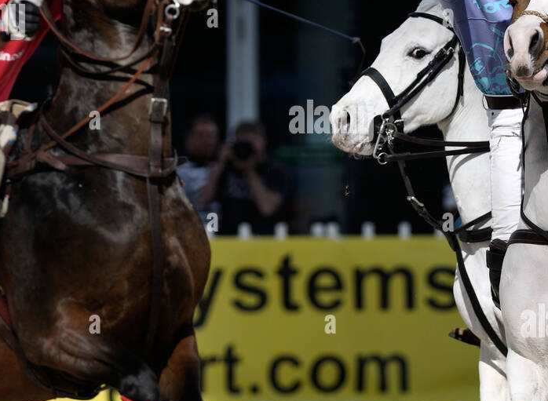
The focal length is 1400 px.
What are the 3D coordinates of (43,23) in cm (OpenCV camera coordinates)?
(-87, -67, 532)

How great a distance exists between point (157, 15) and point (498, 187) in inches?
57.9

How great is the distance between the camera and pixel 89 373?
482 centimetres

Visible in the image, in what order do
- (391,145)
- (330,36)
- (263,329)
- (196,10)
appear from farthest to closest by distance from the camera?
(330,36)
(263,329)
(391,145)
(196,10)

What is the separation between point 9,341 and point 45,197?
0.56 meters

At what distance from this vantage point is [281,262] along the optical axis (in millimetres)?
10110

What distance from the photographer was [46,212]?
16.4 feet

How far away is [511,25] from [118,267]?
157cm

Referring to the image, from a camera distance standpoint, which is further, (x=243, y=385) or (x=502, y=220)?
(x=243, y=385)

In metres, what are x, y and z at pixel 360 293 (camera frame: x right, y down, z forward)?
(0.62, 0.66, 9.96)

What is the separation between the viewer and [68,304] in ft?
16.1

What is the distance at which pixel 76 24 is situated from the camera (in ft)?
16.5

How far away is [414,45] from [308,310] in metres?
4.41

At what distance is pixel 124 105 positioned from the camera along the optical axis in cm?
500

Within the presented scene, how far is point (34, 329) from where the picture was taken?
4.99 m

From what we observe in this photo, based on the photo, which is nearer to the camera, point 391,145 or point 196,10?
point 196,10

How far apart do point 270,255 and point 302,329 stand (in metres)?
0.58

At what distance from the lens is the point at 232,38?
47.2 ft

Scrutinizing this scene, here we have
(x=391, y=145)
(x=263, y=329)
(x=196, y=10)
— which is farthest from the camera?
(x=263, y=329)

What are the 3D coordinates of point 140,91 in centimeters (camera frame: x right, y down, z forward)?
(-47, -39, 500)

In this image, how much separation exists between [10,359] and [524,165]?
2.01 m

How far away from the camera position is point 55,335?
489cm

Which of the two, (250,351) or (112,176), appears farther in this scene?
(250,351)
